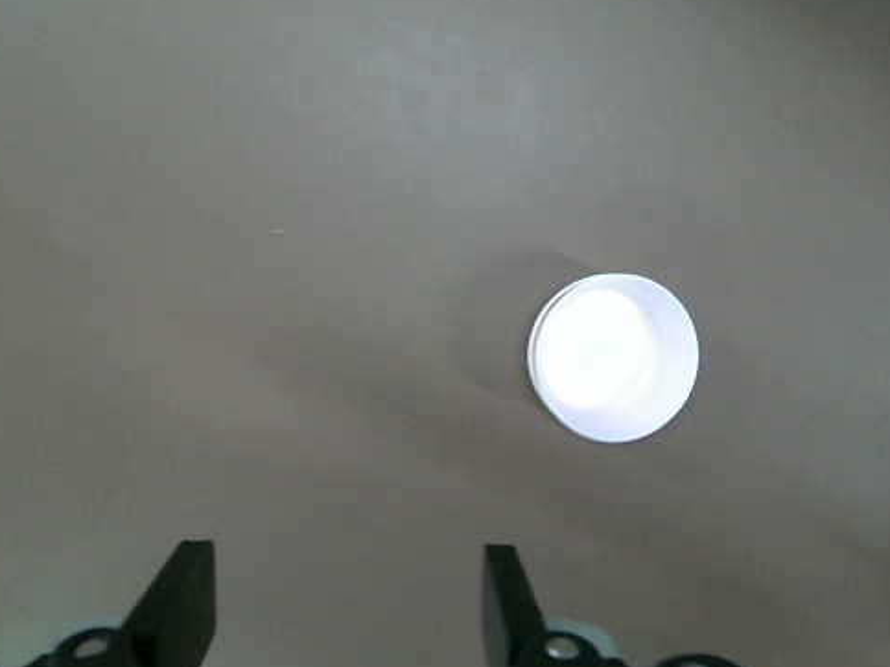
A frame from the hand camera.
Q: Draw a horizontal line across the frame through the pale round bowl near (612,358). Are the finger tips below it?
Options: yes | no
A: yes
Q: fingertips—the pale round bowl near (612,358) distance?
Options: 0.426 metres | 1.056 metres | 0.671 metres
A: 0.426 metres
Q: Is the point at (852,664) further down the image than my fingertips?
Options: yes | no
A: yes
